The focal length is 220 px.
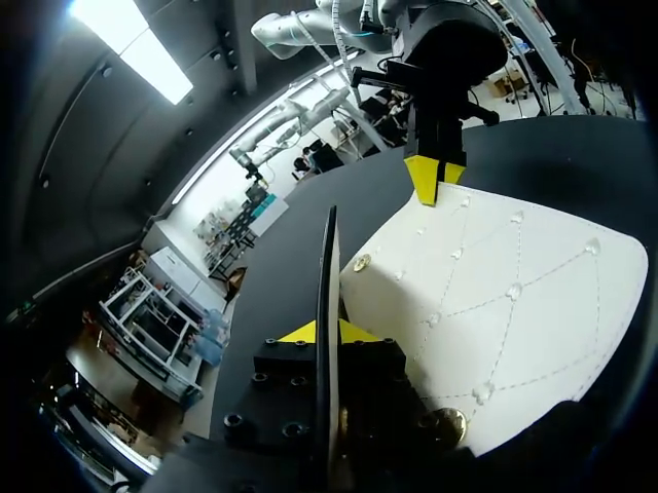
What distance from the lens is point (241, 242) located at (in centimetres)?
538.0

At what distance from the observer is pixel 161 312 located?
10.010 ft

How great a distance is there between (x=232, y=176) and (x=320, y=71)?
3789 millimetres

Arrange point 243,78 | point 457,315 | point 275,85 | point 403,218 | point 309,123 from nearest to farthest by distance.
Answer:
point 457,315 → point 403,218 → point 309,123 → point 243,78 → point 275,85

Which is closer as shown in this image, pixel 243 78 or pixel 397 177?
pixel 397 177

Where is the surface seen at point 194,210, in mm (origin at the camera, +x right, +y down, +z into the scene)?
(-3729, -956, 5190)

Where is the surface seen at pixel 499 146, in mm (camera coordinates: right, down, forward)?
(258, -149, 229)

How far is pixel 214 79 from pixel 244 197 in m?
3.25

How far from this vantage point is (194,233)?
17.435ft

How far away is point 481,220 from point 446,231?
2.9cm

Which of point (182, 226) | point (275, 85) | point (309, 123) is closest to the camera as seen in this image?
point (309, 123)

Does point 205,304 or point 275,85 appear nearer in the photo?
point 205,304

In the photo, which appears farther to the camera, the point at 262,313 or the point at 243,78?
the point at 243,78

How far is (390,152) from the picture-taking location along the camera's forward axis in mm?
636

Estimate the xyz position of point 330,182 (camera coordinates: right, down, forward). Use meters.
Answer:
(0.008, -0.298, 1.017)

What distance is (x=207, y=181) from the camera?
16.804 feet

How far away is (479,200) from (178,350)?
163.69 inches

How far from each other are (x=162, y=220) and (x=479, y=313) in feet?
22.10

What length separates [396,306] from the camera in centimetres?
13.7

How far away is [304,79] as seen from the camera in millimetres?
4682

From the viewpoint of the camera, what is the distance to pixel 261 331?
0.36 metres

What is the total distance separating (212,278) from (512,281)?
237.17 inches

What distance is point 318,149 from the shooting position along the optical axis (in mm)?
4608
